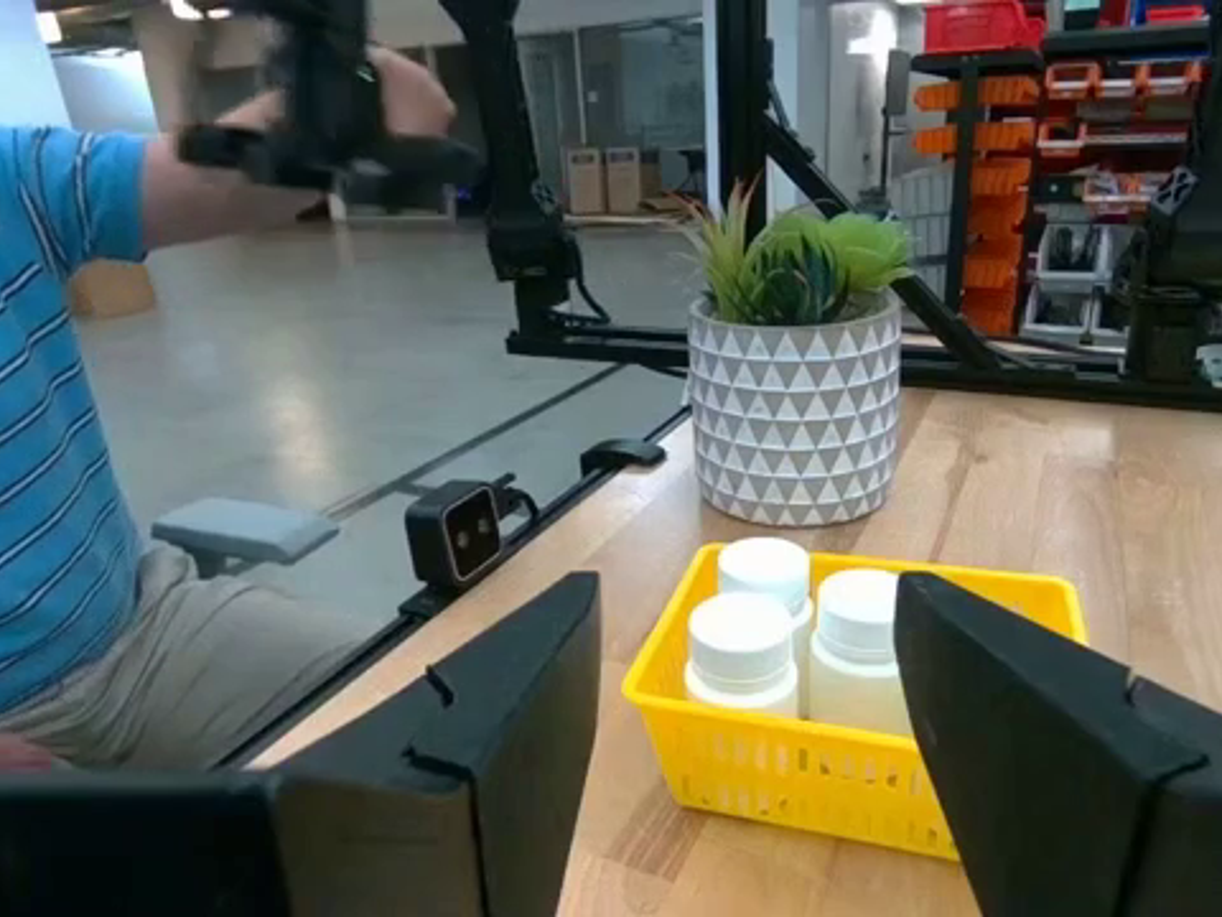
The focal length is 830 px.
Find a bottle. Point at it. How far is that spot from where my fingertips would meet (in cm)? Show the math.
Where the fingertips would meet: pixel (746, 604), depth ≈ 10.9 cm
Bottle: pixel (739, 671), depth ≈ 27.8 cm
Ahead = object depth − fingertip depth = 27.8 − 10.9 = 16.9 cm
Right of the fingertips ≈ 1.4 cm
Down from the fingertips ≈ 5.1 cm
Straight-line distance = √(ahead² + right² + down²) = √(16.9² + 1.4² + 5.1²) = 17.7 cm
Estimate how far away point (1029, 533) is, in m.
0.478
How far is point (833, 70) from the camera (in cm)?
382.5
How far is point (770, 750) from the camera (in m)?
0.272
